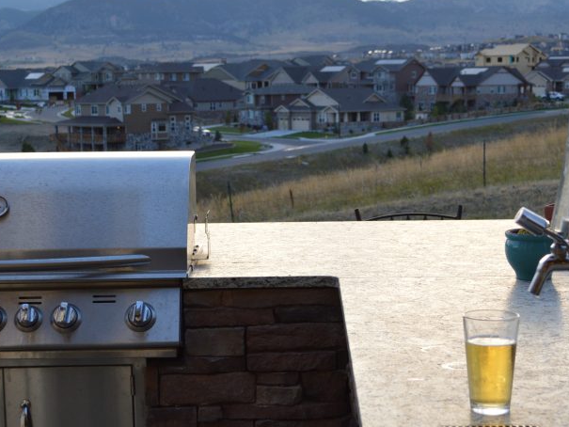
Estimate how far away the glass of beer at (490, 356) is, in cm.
203.5
